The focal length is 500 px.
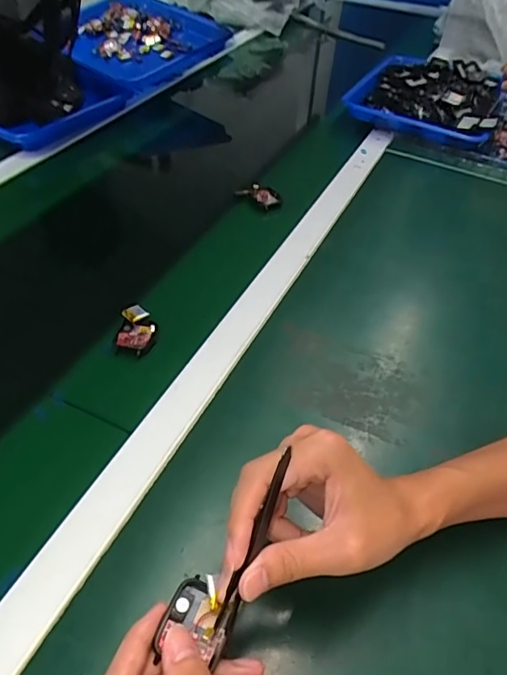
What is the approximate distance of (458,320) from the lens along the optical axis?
550mm

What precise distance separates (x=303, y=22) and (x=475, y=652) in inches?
56.64

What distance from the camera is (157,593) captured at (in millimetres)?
336

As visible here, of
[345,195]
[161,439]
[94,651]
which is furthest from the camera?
[345,195]

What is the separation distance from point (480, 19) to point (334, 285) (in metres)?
0.85

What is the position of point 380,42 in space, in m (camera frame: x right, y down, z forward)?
(0.302, -0.701, 1.196)

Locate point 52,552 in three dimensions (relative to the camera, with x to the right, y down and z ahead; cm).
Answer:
(-14.1, 15.0, 34.7)

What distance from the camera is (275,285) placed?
58.1cm

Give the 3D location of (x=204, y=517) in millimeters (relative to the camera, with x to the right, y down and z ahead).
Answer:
(-37, 137, 375)

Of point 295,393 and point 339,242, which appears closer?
point 295,393

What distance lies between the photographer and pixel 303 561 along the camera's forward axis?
26.7cm

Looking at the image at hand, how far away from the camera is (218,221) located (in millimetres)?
687

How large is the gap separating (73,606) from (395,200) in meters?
0.64

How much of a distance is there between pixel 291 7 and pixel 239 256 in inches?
37.25

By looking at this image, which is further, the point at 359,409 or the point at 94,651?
the point at 359,409

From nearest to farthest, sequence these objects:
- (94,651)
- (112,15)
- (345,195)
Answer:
(94,651), (345,195), (112,15)

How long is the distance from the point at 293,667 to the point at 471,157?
0.77 meters

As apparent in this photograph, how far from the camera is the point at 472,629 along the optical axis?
1.086 ft

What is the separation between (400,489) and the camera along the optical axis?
31.0 cm

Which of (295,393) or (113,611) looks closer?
(113,611)

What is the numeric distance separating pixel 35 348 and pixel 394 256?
0.73 metres

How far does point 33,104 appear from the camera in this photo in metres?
0.77

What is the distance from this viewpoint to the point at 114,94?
2.889 ft
